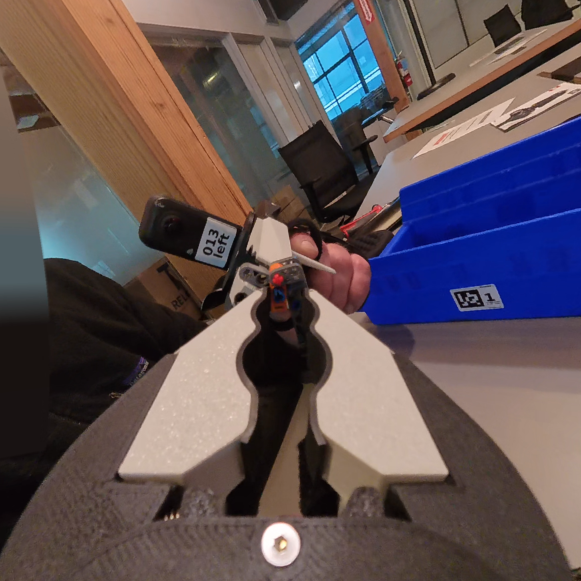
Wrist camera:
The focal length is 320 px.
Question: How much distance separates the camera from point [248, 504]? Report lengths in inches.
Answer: 10.9 inches.

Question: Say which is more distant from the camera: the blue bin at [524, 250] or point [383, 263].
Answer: Point [383, 263].

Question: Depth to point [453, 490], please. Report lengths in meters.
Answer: 0.058 meters.

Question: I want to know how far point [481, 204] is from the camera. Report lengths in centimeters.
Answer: 44.9 centimeters.

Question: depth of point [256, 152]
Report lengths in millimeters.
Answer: 4177 millimeters.

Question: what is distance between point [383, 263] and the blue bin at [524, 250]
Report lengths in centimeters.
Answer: 12.0 centimeters.

